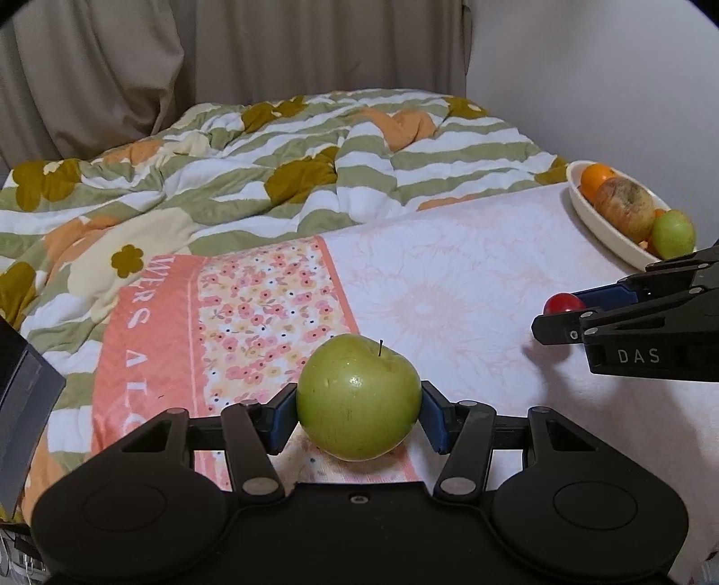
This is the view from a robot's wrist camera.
Operator: How wide does the green apple at (358, 394) measure?
[a] 50 mm [b] 29 mm
Robot: a
Operator: Work out whether the green apple at (358, 394) or the small red fruit is the more distant one.
[a] the small red fruit [b] the green apple
Robot: a
